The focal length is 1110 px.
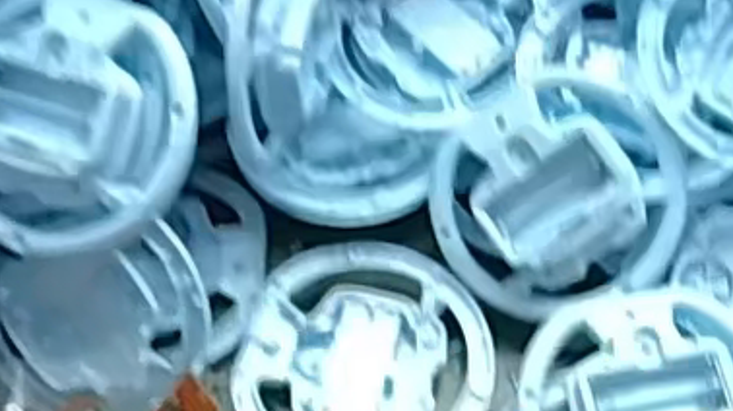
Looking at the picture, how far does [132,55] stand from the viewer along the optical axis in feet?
1.383

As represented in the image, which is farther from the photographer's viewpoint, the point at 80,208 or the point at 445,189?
the point at 445,189

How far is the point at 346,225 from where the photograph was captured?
1.596 ft

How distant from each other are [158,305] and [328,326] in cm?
7.9

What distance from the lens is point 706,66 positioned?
0.457 m

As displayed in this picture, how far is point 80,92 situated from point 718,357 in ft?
0.852

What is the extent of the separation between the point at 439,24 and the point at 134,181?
6.58 inches

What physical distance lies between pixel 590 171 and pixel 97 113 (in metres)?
0.192

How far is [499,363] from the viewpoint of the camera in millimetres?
456

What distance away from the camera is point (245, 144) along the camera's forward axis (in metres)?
0.446

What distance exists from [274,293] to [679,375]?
0.171 meters

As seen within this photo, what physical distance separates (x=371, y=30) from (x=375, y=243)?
10.0 centimetres

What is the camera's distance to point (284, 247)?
1.658 ft

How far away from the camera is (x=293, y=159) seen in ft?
1.626

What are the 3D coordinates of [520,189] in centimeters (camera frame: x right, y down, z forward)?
(6.3, -0.7, 45.0)

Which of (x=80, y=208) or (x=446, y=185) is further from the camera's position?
(x=446, y=185)

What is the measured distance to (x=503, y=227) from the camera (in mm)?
454

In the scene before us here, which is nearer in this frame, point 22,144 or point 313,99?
point 22,144

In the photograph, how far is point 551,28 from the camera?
485 millimetres

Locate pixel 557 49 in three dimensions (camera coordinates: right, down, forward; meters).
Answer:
(0.084, -0.069, 0.482)

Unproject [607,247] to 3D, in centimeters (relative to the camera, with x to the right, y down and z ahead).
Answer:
(9.9, 1.7, 45.0)
